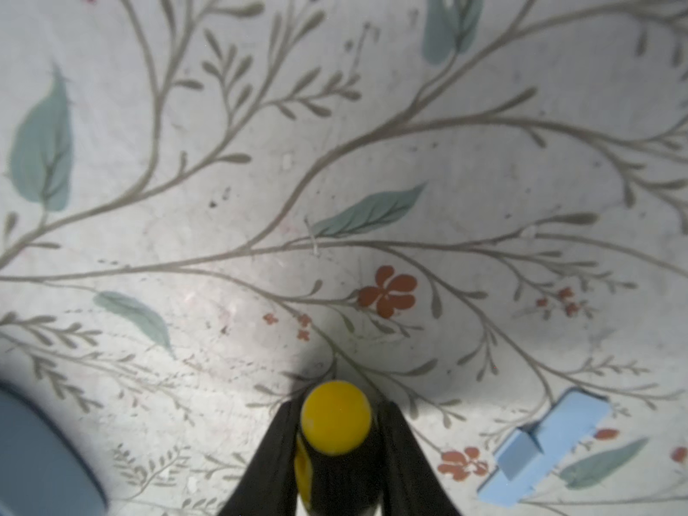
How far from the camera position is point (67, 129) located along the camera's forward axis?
67 mm

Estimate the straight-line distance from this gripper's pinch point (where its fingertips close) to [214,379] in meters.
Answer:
0.045

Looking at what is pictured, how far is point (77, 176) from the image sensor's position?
0.071 metres

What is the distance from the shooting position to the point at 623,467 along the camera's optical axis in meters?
0.111

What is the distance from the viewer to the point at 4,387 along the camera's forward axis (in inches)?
3.91

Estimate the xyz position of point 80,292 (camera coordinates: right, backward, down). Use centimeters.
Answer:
(-7.7, -8.4, 0.9)

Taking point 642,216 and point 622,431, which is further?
point 622,431

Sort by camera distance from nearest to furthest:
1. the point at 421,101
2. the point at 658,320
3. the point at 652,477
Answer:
the point at 421,101 < the point at 658,320 < the point at 652,477

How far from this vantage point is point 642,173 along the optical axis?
0.227 ft

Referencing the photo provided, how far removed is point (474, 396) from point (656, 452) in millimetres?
75

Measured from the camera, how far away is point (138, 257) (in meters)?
0.079

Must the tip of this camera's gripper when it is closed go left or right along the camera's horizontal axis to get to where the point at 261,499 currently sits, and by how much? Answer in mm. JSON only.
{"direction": "left", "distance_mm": 17}

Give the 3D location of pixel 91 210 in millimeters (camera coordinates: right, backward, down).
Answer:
(-65, -74, -11)

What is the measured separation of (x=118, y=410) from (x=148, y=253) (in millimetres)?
63

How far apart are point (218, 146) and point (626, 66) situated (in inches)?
3.58

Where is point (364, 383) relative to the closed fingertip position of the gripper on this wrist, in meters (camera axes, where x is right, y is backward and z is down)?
(0.007, 0.000, -0.010)

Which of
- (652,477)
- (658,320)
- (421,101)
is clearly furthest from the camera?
(652,477)

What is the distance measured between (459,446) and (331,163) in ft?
0.345

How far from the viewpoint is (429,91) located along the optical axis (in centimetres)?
6.3

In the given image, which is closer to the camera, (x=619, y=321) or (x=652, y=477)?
(x=619, y=321)

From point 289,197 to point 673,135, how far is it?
0.090 metres

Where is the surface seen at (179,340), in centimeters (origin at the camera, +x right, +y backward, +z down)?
(-5.1, -9.0, 2.4)

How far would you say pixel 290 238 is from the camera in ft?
0.252

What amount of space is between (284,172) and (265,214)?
0.012 m

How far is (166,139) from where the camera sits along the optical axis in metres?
0.067

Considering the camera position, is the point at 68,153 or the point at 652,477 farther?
the point at 652,477

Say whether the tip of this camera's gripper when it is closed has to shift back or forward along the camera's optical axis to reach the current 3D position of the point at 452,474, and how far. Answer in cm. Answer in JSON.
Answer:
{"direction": "forward", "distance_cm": 1.8}
